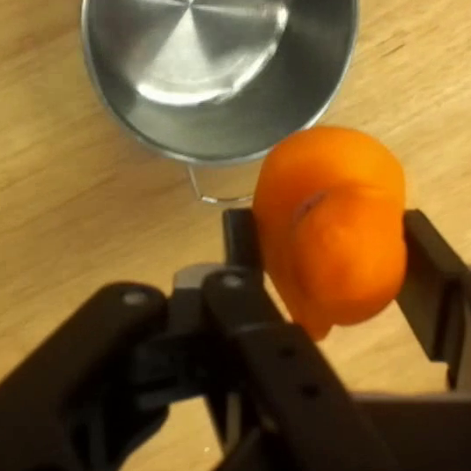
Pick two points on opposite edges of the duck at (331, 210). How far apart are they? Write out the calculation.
Actual span ≈ 5.0 cm
Edges: (315, 127), (355, 324)
Apparent span = sqrt((355 - 315)^2 + (324 - 127)^2) = 201 px
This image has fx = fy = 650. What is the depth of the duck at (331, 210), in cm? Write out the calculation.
Distance from the camera = focal length * actual span / apparent span = 650 * 5.0 / 201 = 16.2 cm
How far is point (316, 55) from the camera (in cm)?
25.7
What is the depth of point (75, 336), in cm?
10.7
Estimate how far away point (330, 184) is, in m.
0.151
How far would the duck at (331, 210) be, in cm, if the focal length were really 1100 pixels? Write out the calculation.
Distance from the camera = focal length * actual span / apparent span = 1100 * 5.0 / 201 = 27.4 cm
